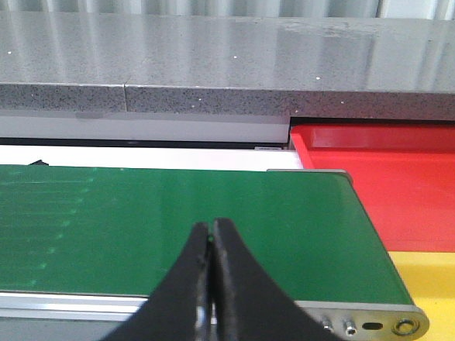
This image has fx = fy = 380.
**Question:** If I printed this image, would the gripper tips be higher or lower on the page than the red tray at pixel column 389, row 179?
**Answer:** The gripper tips are lower in the image.

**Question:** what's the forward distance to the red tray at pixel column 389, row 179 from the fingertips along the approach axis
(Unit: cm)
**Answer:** Close to 33.8cm.

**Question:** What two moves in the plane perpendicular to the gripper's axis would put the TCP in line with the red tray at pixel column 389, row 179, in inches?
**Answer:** Move 8.7in right and 5.4in down.

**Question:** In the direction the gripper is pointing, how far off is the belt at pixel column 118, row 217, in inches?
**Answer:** Still 6.4in.

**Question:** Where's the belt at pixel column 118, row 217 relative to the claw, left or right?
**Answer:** Should be left.

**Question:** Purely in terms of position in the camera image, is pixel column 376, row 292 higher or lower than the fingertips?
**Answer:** In the camera image, pixel column 376, row 292 appears lower than the fingertips.

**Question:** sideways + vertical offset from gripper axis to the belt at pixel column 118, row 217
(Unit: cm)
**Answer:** You'd move 7.4cm left and 8.6cm down.

